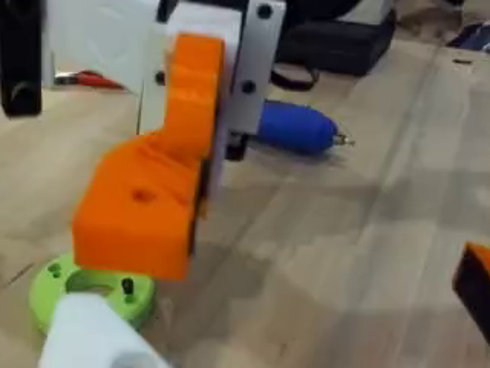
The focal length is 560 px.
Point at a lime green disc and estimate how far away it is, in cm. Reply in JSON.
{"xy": [62, 278], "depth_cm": 40.6}
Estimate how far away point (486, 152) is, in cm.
59.9
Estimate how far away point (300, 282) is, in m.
0.43
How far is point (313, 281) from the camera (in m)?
0.43
